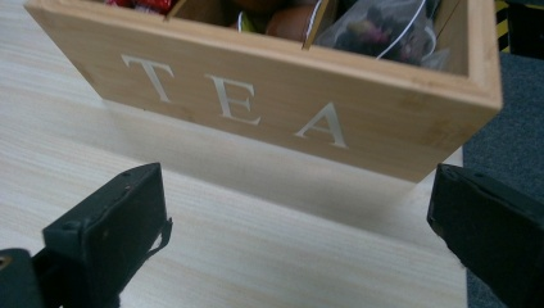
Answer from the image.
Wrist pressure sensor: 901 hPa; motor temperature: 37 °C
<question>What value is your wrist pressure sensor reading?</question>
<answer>My wrist pressure sensor reads 901 hPa.</answer>
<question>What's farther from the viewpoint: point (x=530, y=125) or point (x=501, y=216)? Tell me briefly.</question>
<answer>Point (x=530, y=125).</answer>
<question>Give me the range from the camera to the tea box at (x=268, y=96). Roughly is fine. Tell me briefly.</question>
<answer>Around 0.14 meters.</answer>
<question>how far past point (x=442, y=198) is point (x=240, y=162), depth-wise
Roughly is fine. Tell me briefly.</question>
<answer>That's about 0.10 meters.</answer>
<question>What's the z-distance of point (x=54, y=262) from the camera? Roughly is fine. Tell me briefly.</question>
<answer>The depth is 0.06 meters.</answer>
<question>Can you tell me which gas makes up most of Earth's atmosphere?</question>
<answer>Nitrogen</answer>
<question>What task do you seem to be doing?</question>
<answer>I seem to be reaching towards a wooden box with compartments, perhaps to take something out or put something in, but the exact task isn't clear.</answer>
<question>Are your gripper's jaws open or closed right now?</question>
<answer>My gripper is open.</answer>
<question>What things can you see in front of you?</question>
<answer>Wooden tea box with assorted items inside, pale table, dark carpet</answer>
